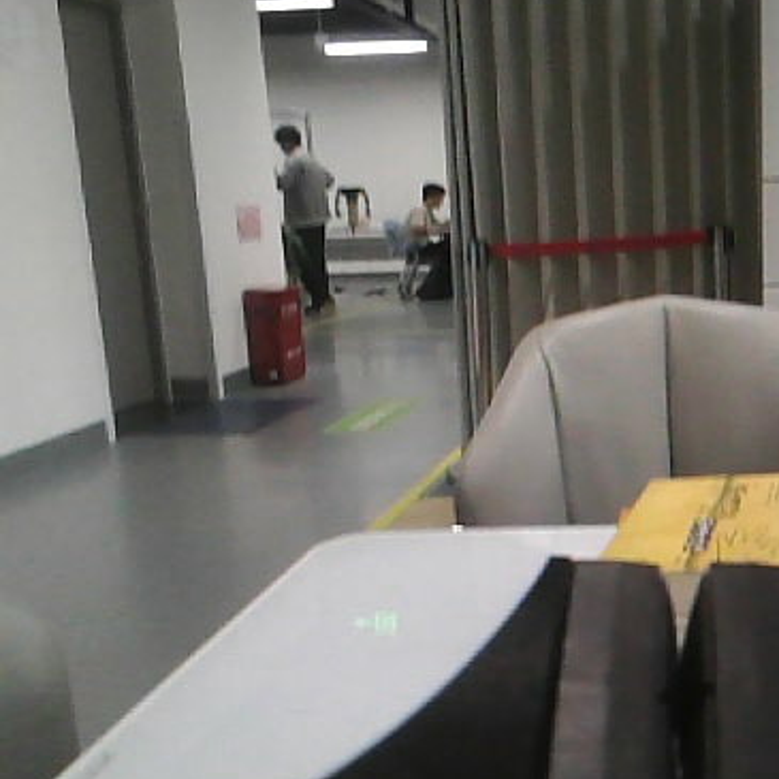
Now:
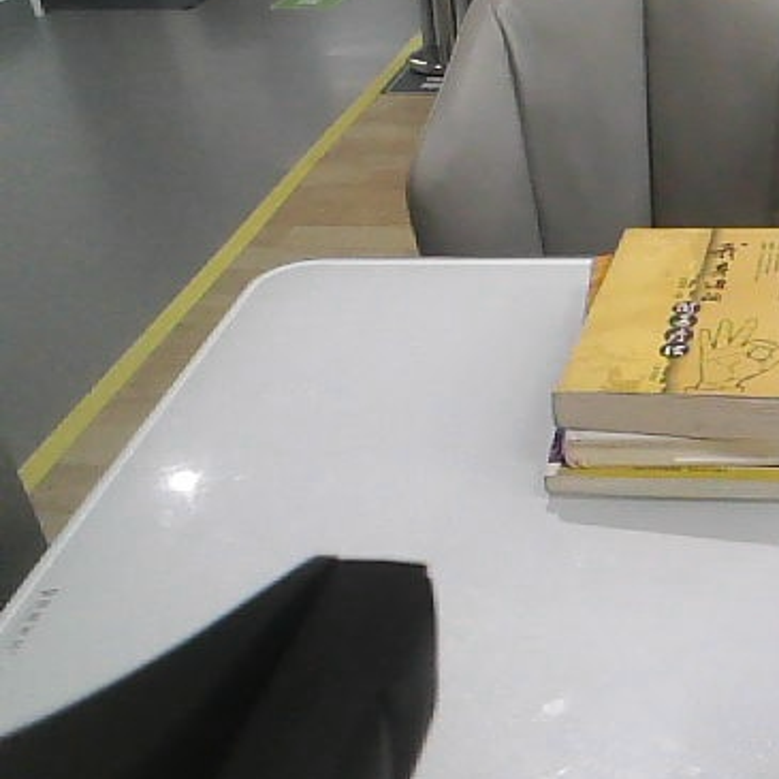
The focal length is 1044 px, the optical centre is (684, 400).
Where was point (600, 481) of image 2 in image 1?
hidden
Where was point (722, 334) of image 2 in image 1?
[737, 536]
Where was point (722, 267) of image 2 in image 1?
[736, 498]
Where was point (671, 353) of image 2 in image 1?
[692, 549]
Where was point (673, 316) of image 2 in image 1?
[694, 527]
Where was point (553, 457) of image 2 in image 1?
hidden
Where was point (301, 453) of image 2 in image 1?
[348, 656]
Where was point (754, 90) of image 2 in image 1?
[762, 411]
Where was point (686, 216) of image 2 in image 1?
hidden
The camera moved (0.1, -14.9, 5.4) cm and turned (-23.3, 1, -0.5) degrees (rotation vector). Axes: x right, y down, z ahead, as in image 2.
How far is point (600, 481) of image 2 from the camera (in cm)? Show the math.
In image 1: hidden, so can't triangulate
Depth ≈ 58.7 cm
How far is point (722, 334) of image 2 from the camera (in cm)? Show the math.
In image 1: (737, 536)
Lens distortion: small
With the camera's turn undone = (737, 536) rotated by (23.3, -1, 0.5) degrees = (721, 103)
Disparity in y = 103 - 334 = -231 px
Pixels from centre = 103 - 400 = -297 px
Depth = (focal length * move down - pixels from centre * move ahead) / disparity = (1044 * (-14.9) - (-297) * 5.4) / (-231) = (-15555.6 - (-1603.8)) / (-231) = -13951.8 / (-231) = 60.4 cm
